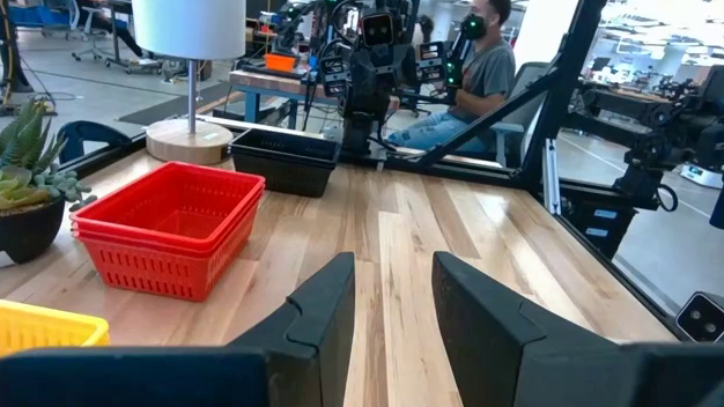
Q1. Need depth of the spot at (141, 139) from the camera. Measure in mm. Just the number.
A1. 636

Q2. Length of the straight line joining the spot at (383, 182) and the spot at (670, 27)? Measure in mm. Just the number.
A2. 3475

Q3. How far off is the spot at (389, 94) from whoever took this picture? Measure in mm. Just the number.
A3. 613

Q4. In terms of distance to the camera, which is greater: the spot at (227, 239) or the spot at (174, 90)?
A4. spot at (174, 90)

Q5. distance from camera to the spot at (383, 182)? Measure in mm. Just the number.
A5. 684

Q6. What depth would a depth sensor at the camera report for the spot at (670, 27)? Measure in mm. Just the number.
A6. 2867

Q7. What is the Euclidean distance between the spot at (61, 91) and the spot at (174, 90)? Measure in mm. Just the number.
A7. 935

